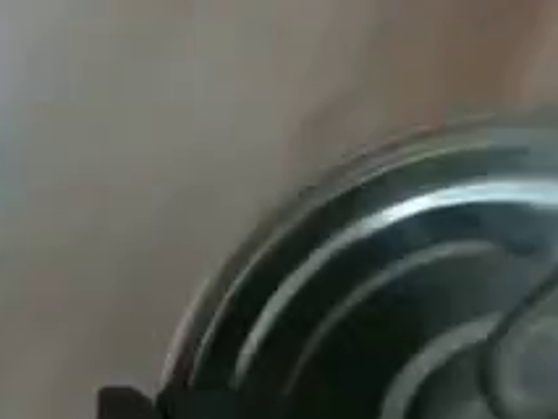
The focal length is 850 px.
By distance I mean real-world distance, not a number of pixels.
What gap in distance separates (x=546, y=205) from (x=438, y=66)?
0.027 m

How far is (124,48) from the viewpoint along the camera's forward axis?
128 mm

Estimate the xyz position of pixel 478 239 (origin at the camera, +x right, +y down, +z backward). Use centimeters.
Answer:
(2.9, 0.5, -13.9)

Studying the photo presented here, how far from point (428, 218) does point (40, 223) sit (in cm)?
5.8

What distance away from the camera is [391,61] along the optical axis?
144mm

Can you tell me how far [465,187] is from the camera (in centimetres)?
13.7

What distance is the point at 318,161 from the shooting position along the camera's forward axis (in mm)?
139

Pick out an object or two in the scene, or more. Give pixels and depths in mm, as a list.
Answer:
- silver-topped tin (540, 375): 140 mm

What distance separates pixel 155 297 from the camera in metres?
0.129

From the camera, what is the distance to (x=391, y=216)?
135 mm

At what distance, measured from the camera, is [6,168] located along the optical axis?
121mm

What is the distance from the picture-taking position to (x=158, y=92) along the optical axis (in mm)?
130

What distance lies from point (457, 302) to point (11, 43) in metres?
0.078

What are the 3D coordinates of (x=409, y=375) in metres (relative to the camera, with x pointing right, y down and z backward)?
(0.019, 0.025, -0.135)

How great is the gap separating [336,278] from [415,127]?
0.028 metres
